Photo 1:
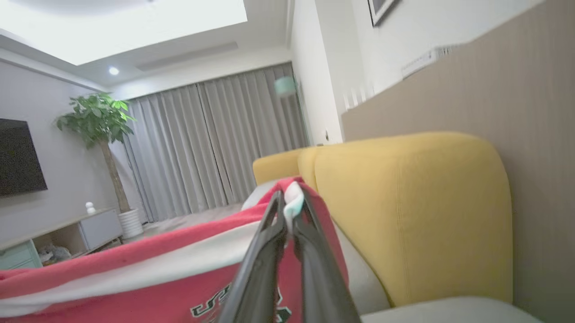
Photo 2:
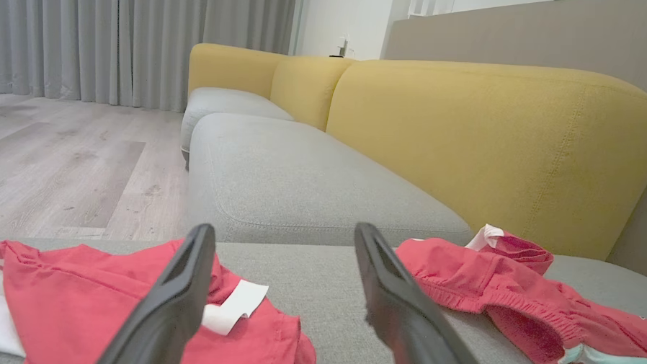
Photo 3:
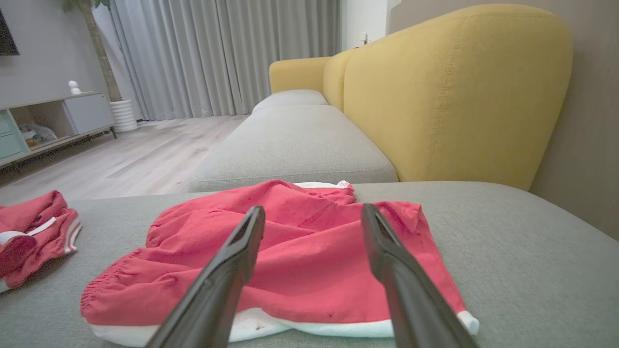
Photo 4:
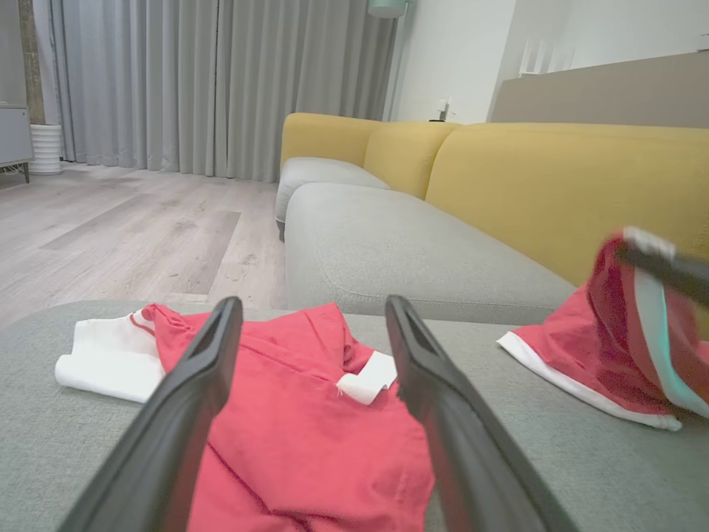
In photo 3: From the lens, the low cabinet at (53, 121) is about 1.99m away.
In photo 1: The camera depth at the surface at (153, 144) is 3.52m.
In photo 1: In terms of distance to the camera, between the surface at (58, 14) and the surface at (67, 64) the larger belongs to the surface at (67, 64).
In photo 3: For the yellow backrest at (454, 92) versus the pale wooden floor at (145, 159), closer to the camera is the yellow backrest.
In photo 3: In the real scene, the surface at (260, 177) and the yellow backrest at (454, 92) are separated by 0.46m, point to point.
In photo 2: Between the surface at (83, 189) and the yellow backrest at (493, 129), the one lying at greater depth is the surface at (83, 189).
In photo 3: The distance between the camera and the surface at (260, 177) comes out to 0.59m.
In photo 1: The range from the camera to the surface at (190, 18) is 2.30m.
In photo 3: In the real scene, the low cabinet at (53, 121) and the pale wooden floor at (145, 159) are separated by 1.06m, point to point.
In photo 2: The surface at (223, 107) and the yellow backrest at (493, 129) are 1.24m apart.
